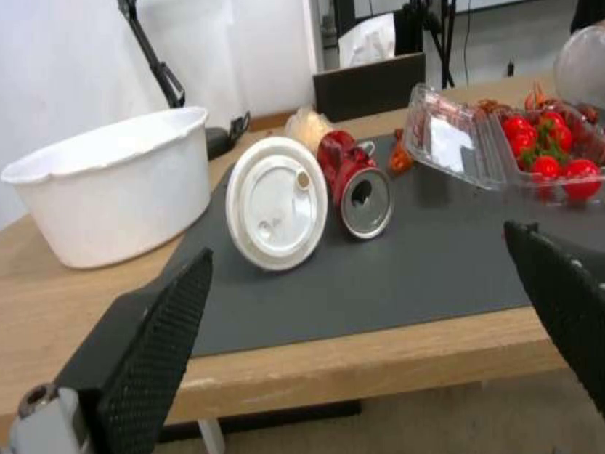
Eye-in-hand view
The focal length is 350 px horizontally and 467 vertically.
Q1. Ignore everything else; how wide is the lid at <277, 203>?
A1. ~0.088 metres

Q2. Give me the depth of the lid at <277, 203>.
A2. ~0.302 metres

